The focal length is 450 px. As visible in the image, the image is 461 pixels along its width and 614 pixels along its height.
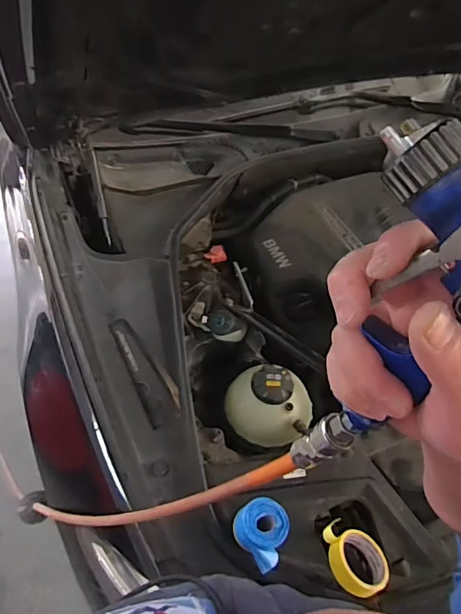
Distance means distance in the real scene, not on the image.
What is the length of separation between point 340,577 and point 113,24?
2.839 ft

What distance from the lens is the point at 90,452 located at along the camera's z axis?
79.5cm

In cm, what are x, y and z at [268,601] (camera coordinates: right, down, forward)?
(3.2, 24.9, 37.6)

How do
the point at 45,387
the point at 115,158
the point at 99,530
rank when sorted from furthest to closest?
the point at 115,158 → the point at 45,387 → the point at 99,530

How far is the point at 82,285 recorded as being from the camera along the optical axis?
38.13 inches

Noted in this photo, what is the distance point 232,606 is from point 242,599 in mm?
23

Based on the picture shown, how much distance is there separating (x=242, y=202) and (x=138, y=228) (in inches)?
14.93

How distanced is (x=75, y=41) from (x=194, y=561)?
81.3cm

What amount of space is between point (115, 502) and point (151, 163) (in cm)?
86.2

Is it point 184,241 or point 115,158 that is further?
point 115,158

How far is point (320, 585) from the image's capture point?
68.1 centimetres

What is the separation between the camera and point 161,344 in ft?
2.92

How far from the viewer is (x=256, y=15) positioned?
0.66 m

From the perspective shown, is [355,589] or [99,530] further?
[99,530]

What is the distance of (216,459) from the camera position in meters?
0.80

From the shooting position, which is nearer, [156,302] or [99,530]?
[99,530]

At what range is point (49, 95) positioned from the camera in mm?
801

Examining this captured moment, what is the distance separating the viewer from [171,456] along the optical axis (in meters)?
0.77

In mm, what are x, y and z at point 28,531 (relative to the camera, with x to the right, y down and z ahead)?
(-605, 674, 1334)

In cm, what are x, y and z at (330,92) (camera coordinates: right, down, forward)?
(31.2, -66.8, 138.5)

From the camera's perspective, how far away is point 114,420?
0.78 metres

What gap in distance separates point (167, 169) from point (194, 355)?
1.847ft

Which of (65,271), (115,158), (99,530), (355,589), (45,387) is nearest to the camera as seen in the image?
(355,589)
